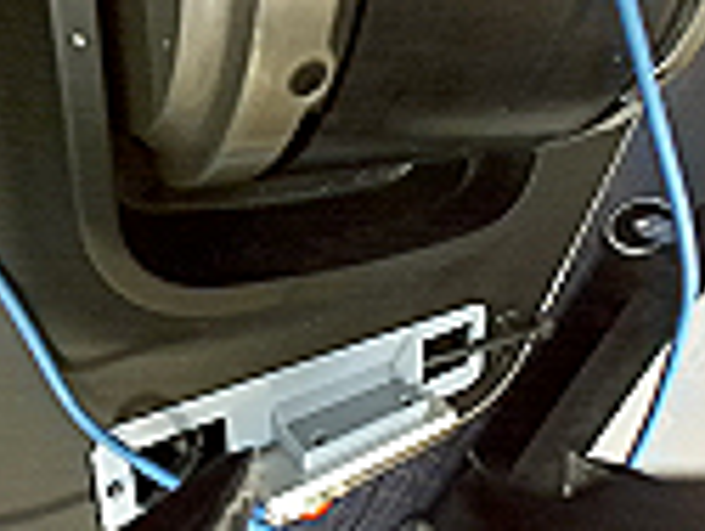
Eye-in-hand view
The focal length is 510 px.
dist the point at (640, 160) to the point at (132, 240)? Answer in inches. Number only.

46.0

The point at (380, 330) closer than the point at (132, 240)? (yes/no)

no

Estimate how far from the lens the point at (341, 370) is. Answer in inches. Number only.

9.3

Which of the point at (380, 268) and the point at (640, 160) is the camera farther from?

point at (640, 160)

Range to the point at (166, 437)? Answer in inches. Number only.

7.4

